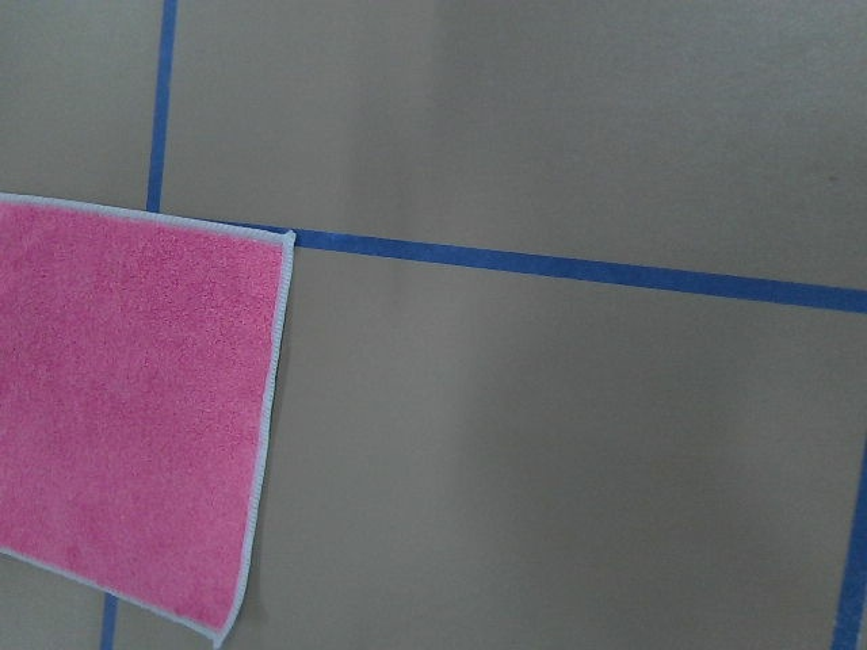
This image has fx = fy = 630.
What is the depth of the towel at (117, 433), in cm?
40.2
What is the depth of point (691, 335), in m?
0.293
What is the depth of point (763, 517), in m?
0.284
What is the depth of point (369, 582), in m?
0.345
